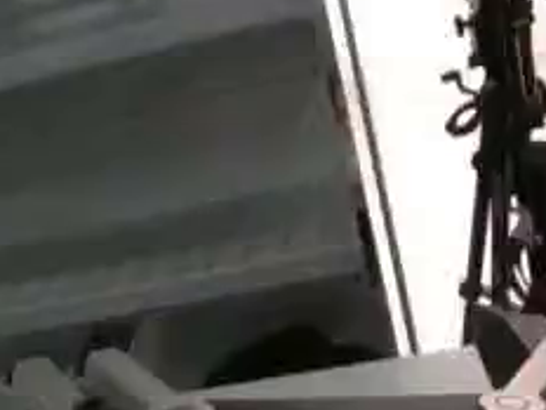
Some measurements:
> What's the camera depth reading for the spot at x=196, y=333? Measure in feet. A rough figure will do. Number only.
5
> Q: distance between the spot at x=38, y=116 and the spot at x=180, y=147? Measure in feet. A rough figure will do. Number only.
1
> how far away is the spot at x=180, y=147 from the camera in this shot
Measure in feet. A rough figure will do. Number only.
5
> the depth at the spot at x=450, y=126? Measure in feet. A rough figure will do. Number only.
4
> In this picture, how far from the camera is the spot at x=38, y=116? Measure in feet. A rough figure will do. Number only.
5
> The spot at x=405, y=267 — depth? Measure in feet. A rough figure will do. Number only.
5
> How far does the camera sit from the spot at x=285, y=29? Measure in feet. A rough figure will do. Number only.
5
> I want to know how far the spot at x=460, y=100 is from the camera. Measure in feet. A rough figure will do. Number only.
5
